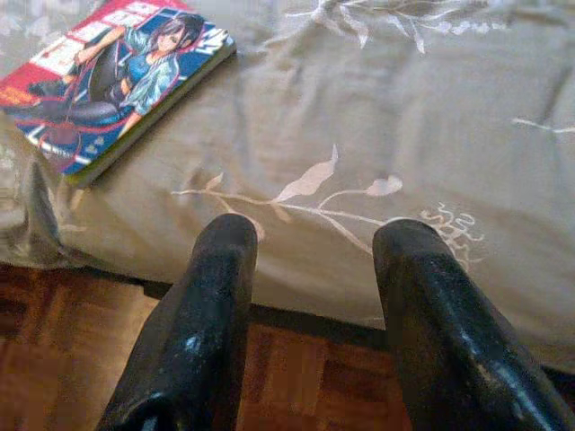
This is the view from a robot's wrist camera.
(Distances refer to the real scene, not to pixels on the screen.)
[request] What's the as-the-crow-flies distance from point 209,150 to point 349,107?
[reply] 0.127 m
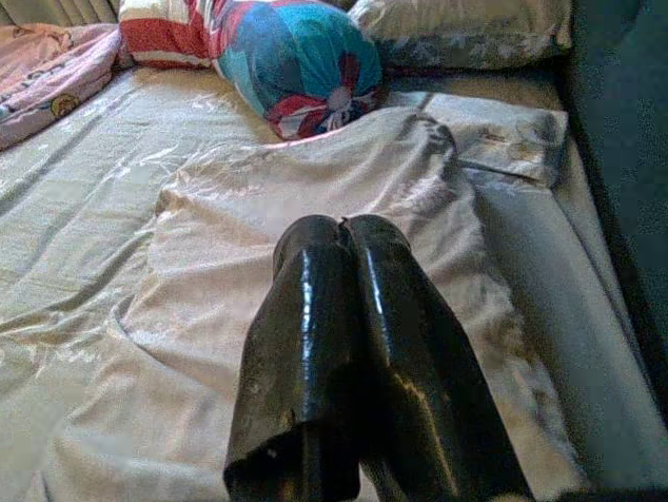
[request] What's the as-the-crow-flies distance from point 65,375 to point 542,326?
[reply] 0.500 m
